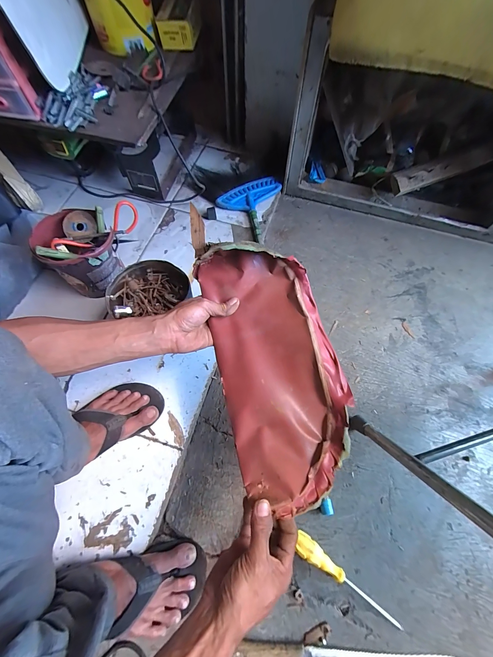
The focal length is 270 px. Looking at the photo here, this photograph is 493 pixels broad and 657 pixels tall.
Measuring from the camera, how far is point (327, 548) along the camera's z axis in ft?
1.609

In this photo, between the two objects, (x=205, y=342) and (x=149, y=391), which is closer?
(x=205, y=342)

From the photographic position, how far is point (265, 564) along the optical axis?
29.8cm

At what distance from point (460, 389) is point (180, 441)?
62.8cm

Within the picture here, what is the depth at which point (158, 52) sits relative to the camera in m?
0.636

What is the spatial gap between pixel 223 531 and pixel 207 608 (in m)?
0.225

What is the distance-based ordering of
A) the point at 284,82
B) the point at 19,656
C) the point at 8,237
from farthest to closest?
the point at 284,82 > the point at 8,237 > the point at 19,656

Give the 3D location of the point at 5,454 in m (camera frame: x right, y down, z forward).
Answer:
(-0.198, 0.104, 0.221)

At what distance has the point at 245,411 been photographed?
0.409 meters

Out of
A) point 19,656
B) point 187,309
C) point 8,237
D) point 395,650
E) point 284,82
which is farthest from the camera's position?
point 284,82

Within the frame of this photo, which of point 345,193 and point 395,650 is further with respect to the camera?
point 345,193

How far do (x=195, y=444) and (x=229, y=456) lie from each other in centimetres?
7.4

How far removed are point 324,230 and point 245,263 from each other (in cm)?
47.9

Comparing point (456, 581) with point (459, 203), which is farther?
point (459, 203)

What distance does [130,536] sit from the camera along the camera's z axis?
1.608 feet

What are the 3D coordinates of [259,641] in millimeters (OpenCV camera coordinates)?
(20, 504, 433)

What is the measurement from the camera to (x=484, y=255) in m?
0.750

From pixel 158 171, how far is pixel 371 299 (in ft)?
2.412

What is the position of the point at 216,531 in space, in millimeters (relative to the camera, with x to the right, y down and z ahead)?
(-55, 378, 503)

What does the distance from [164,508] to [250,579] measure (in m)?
0.292

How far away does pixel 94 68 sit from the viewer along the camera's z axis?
610 mm

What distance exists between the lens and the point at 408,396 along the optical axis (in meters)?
0.600

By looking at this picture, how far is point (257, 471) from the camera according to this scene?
37.2 cm
